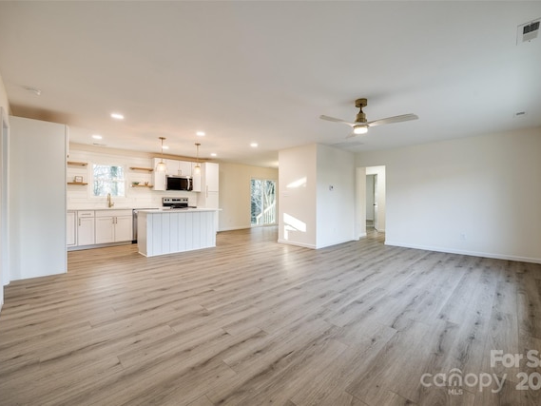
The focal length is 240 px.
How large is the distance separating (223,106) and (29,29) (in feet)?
6.57

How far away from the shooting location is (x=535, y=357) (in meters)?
1.78

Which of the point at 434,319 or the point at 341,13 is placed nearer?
the point at 341,13

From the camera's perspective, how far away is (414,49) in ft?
7.05

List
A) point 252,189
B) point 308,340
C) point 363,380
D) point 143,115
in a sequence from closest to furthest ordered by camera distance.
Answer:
1. point 363,380
2. point 308,340
3. point 143,115
4. point 252,189

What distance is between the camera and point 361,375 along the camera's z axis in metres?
1.67

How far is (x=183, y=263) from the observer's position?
4.66 meters

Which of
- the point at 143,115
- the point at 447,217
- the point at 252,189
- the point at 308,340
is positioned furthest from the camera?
the point at 252,189

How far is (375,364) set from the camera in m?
1.77

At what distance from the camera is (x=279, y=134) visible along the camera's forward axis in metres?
5.14

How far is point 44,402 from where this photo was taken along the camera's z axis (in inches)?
60.7

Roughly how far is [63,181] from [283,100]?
3.80m

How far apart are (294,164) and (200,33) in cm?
451

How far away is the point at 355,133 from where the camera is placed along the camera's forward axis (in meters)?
3.56

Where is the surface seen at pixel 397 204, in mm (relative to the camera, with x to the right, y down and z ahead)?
(3382, 51, 6268)

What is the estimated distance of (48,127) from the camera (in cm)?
407

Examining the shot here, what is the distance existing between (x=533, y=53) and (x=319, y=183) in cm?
411

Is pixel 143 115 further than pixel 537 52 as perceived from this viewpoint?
Yes

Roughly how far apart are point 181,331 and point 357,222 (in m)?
6.01

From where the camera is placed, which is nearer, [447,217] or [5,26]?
[5,26]

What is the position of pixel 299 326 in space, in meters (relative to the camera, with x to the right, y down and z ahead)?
(0.29, 1.19, 2.34)

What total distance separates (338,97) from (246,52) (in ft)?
4.72

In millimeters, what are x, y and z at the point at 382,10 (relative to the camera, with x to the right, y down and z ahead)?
(822, -1396, 1734)
